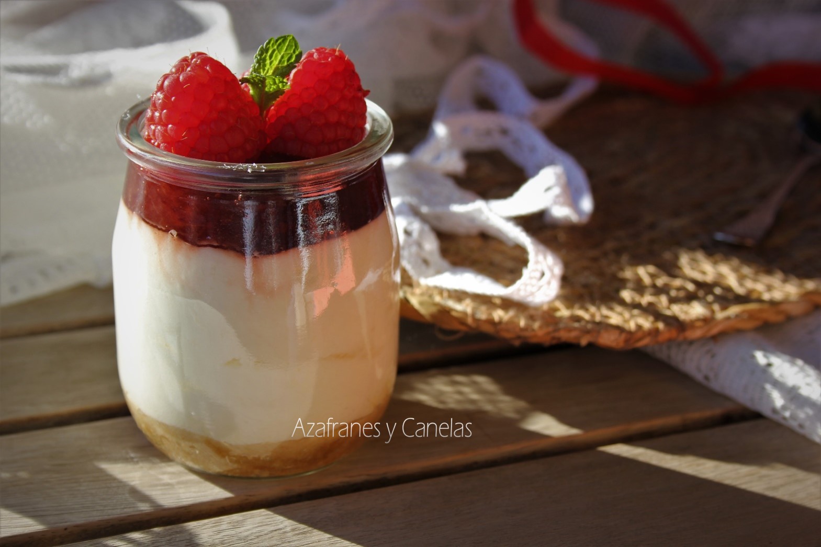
Operator: Need depth of the red raspberry at 203,113 from the camera.
Robot: 27.4 cm.
Operator: Estimate the camera's range to the mint sprig at 272,70.
Robot: 29.9 cm.
Operator: Any idea how far the jar rim at 257,170 is from the layered dessert in jar at 257,263?
Robot: 2.3 cm.
Operator: How far off is the jar rim at 257,170 from whoever took this picture?
Robot: 27.2 cm.
Operator: How far from the camera would you say the layered dessert in jar at 257,263 is?
Robot: 28.0 cm.
